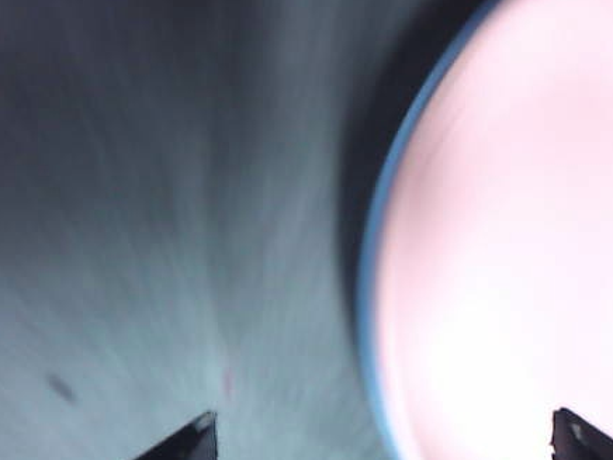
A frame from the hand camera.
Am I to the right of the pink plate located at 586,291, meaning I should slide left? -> no
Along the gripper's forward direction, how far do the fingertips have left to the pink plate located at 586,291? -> That'd be 10.7 centimeters.
